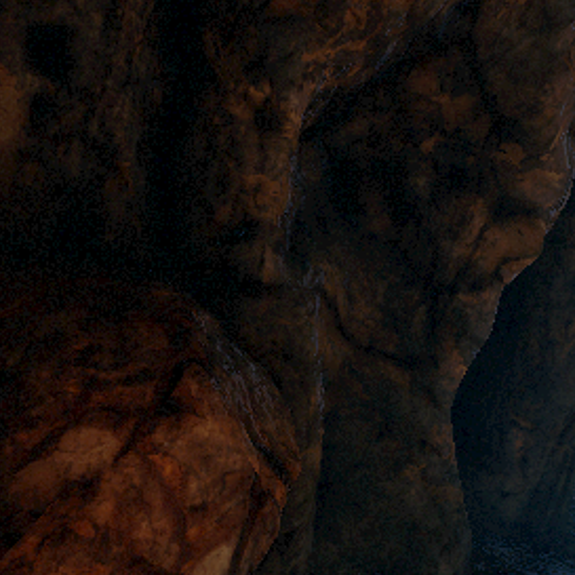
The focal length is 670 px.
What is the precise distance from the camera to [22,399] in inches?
80.0

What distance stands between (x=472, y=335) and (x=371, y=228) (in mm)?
1057

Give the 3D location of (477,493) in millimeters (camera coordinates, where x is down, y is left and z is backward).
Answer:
(2112, -1924, -6651)

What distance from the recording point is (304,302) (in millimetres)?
3790

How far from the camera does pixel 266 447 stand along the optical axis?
2.40m

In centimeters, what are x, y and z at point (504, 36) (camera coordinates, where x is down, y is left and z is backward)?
(-136, -121, -416)

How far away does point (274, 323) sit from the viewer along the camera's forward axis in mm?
3585

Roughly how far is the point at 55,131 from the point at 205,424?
198cm

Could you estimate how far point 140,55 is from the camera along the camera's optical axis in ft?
11.5

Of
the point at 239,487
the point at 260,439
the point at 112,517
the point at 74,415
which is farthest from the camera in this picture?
the point at 260,439

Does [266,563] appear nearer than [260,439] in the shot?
No

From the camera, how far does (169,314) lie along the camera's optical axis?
2.38 m

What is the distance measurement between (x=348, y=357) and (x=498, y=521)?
325 cm

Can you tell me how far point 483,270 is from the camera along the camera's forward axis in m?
4.88

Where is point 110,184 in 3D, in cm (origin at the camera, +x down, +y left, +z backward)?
(-48, 87, -343)

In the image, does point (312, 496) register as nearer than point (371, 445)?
Yes

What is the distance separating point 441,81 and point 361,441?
90.3 inches

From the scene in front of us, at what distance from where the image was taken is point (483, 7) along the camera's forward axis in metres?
4.03

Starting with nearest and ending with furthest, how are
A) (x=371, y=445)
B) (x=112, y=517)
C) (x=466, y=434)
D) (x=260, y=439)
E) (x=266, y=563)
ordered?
1. (x=112, y=517)
2. (x=260, y=439)
3. (x=266, y=563)
4. (x=371, y=445)
5. (x=466, y=434)

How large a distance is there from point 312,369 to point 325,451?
1095mm

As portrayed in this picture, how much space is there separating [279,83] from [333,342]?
1666mm

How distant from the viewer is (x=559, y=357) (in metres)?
6.65

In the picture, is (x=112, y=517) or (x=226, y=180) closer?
(x=112, y=517)
